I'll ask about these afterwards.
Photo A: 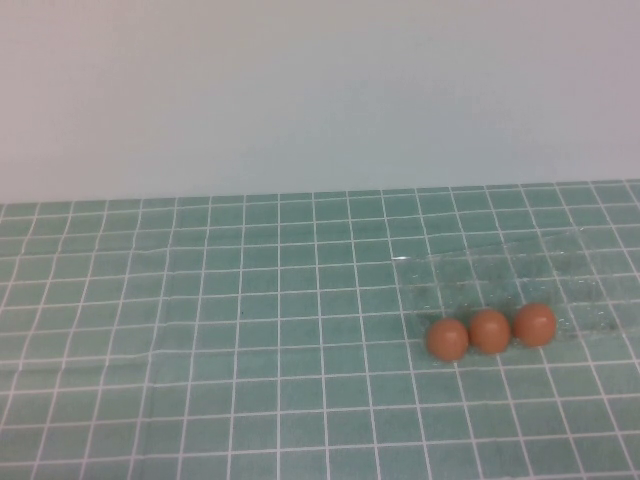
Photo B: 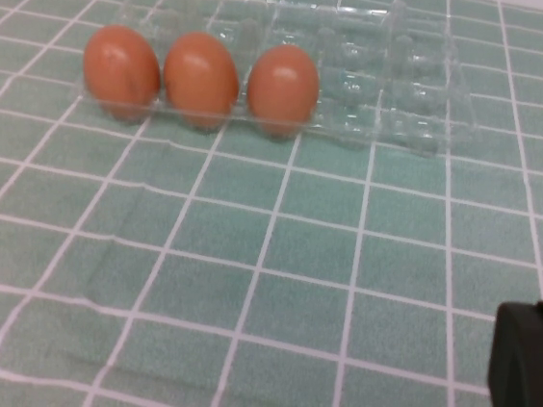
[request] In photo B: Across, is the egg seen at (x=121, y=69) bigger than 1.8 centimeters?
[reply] Yes
